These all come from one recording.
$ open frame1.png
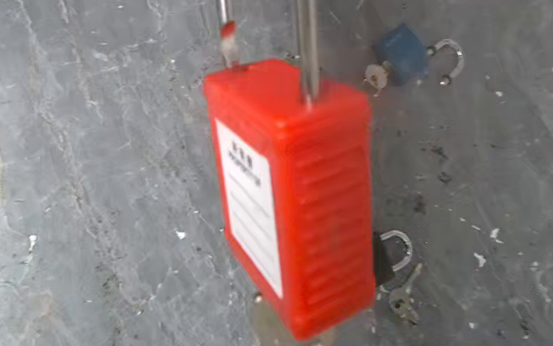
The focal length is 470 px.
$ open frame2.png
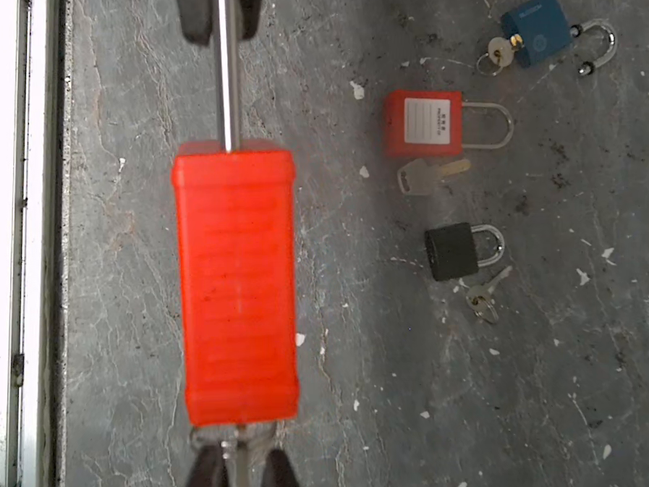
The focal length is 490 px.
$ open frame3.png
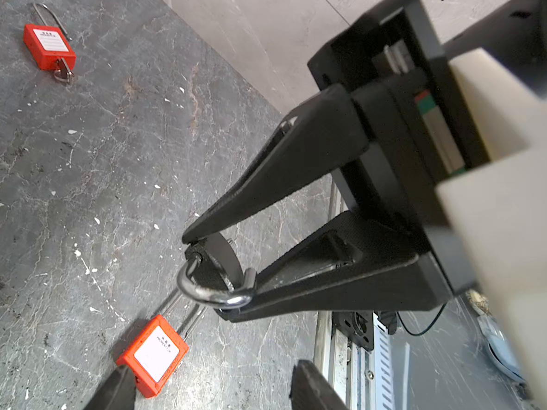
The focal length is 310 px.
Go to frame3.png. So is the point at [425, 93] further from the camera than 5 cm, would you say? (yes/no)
Yes.

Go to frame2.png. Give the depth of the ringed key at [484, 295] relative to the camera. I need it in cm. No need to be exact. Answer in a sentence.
The depth is 36 cm.

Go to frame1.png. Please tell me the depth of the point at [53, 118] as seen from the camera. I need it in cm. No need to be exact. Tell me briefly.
30 cm or so.

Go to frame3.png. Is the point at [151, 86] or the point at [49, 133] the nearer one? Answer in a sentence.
The point at [49, 133] sits closer.

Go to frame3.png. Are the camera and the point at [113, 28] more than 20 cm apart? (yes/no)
Yes.

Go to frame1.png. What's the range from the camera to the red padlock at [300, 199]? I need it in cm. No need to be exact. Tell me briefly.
8 cm from the camera.

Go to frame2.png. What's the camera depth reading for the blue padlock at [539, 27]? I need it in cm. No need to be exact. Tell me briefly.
Looks like 35 cm.

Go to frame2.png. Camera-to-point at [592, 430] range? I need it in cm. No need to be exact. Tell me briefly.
About 39 cm.

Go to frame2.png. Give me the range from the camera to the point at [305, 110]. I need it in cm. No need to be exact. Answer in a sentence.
That's 32 cm.

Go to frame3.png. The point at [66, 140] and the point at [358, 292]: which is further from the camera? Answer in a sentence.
My answer is the point at [66, 140].

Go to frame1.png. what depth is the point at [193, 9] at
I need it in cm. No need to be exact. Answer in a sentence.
It's about 34 cm away.

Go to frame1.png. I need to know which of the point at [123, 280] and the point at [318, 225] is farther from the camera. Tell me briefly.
Looks like the point at [123, 280].

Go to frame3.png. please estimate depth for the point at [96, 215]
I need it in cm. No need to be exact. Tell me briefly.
About 28 cm from the camera.

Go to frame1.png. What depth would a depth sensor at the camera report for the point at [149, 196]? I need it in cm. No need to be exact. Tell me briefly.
32 cm, roughly.

